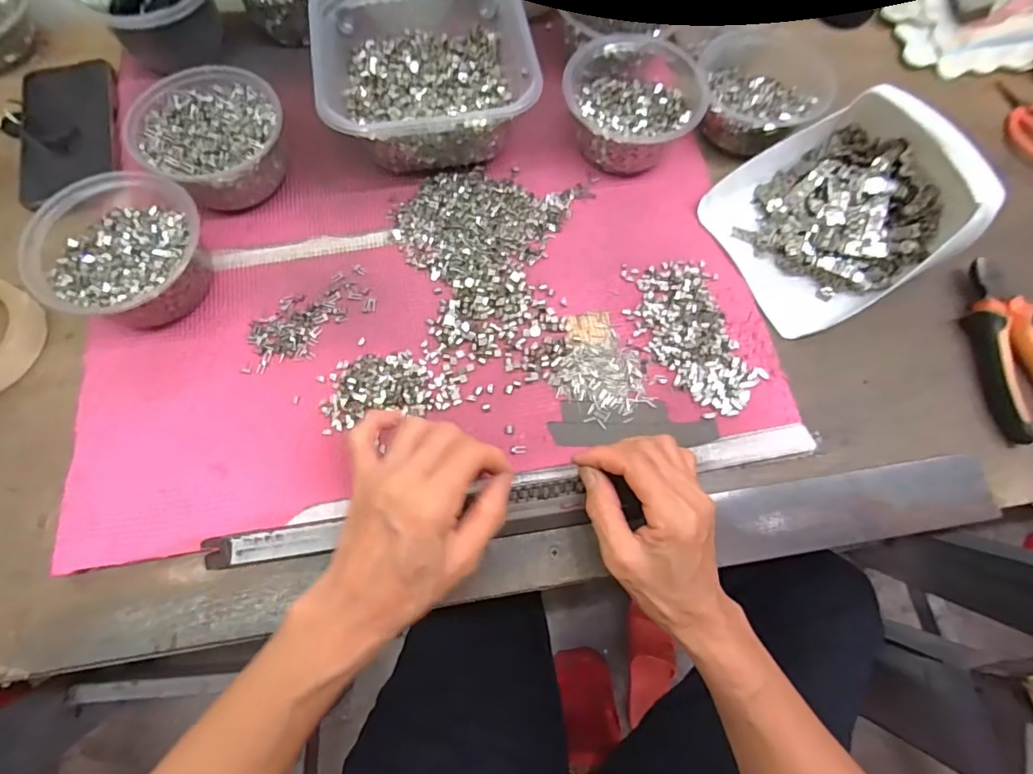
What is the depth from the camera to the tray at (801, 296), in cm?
41.2
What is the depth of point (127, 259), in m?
0.361
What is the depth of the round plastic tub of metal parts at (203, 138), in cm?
42.9
